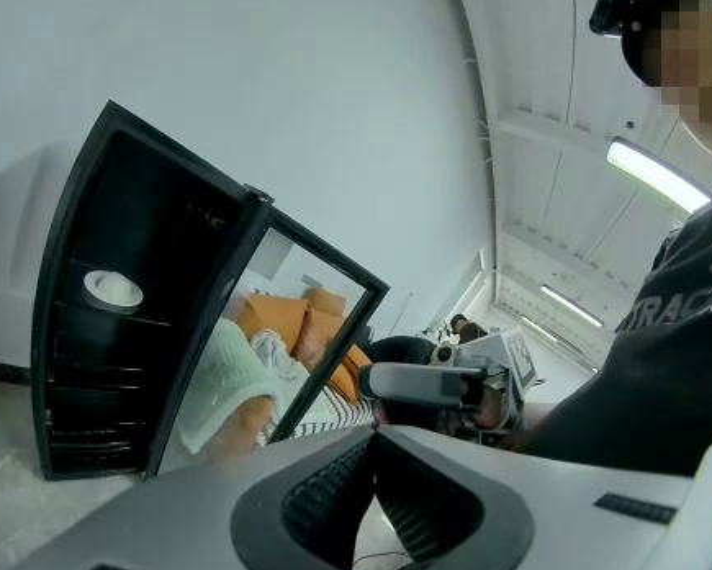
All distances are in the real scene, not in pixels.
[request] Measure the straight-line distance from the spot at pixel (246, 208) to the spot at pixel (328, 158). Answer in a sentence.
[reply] The spot at pixel (246, 208) and the spot at pixel (328, 158) sit about 74.1cm from each other.
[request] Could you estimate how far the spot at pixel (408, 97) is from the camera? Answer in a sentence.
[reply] From where the picture was taken, the spot at pixel (408, 97) is about 120.6cm away.
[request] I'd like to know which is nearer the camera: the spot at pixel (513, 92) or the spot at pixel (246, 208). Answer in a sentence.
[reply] Between the spot at pixel (513, 92) and the spot at pixel (246, 208), the one more in the foreground is the spot at pixel (246, 208).
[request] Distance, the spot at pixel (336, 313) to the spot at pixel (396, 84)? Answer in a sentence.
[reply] A straight line from the spot at pixel (336, 313) to the spot at pixel (396, 84) would be 127.9cm long.
